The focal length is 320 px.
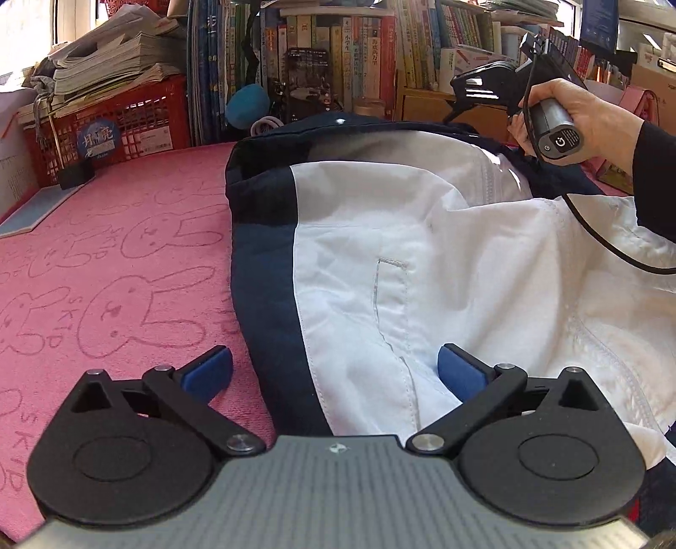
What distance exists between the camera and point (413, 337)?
6.04 inches

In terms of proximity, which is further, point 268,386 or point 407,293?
point 407,293

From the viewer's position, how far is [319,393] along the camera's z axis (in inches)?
4.40

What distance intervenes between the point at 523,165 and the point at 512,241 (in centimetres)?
16.2

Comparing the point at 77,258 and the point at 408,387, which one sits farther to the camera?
the point at 77,258

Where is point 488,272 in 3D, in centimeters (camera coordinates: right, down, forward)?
(9.0, -0.1, 17.3)

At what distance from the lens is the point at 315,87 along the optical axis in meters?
0.457

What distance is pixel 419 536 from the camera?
0.035 meters

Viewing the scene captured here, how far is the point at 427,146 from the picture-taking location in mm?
280

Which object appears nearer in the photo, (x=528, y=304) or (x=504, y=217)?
(x=528, y=304)

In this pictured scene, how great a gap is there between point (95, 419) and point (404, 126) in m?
0.326

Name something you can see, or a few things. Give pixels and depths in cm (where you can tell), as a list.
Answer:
- pink rabbit-print cloth [106,254]: 22.8 cm
- black cable [599,237]

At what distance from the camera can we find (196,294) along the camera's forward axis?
0.192 metres

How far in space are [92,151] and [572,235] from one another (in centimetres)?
69.0

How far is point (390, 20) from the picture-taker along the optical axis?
405mm

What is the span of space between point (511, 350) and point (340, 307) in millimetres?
93

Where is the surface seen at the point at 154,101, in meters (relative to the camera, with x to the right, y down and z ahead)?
(-0.302, -0.284, 0.398)

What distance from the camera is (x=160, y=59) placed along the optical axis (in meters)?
0.365
